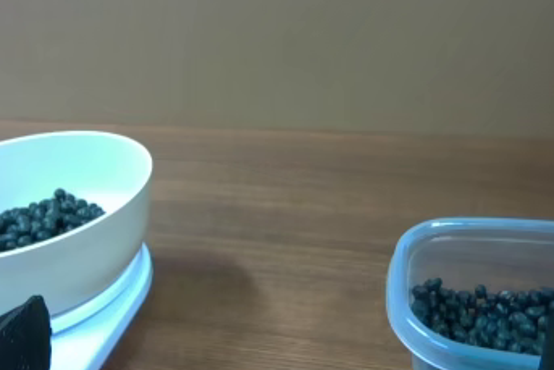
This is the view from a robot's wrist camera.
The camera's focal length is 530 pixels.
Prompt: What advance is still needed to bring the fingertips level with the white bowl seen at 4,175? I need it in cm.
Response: 27.5 centimeters.

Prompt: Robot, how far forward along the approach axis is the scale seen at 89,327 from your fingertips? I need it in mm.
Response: 176 millimeters.

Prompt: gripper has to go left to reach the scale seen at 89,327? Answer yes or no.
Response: Yes.

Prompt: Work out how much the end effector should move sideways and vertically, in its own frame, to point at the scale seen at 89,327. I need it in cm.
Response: Left: 13.6 centimeters, then down: 17.1 centimeters.

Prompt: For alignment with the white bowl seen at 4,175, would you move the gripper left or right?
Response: Left.

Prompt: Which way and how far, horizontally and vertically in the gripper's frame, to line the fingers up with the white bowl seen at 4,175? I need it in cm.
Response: Left: 23.0 centimeters, then down: 11.6 centimeters.

